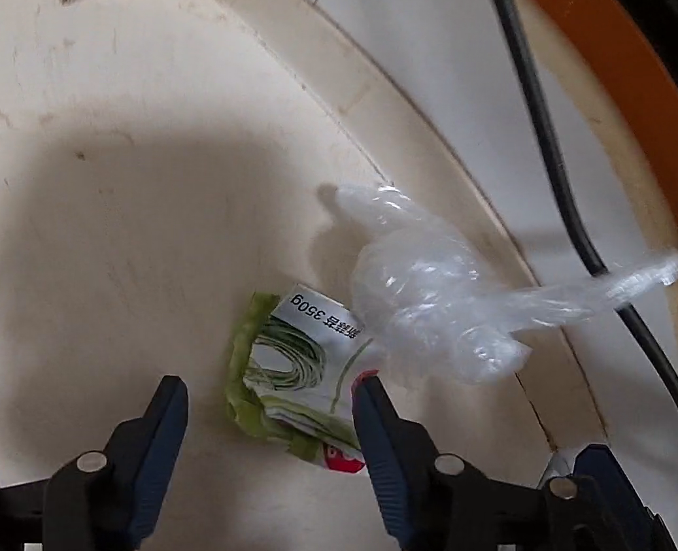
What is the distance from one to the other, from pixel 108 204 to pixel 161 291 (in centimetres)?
3.7

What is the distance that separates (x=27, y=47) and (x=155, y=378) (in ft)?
0.517

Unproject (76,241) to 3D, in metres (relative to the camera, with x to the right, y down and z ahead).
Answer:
(-0.085, -0.012, 0.111)

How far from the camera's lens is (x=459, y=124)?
0.145m

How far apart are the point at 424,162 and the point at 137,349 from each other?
0.436ft

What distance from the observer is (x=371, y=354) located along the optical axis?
14.0 centimetres

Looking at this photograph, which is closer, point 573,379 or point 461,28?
point 461,28

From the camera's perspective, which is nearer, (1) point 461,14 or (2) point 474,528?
(2) point 474,528

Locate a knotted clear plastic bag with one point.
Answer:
[431,294]

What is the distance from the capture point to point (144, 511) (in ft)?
0.213

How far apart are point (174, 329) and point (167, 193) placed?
4.9cm

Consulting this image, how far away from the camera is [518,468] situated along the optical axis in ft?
0.591

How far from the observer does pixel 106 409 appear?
101mm

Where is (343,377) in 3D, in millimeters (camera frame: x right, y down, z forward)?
(2, 34, 133)

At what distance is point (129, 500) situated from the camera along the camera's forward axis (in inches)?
2.42

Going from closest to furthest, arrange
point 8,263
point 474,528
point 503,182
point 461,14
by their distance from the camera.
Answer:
point 474,528 < point 8,263 < point 461,14 < point 503,182

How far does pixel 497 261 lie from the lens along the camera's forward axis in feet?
0.544

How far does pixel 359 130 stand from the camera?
17.6 centimetres

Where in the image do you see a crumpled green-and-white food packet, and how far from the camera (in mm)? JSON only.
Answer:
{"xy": [299, 358], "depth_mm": 130}
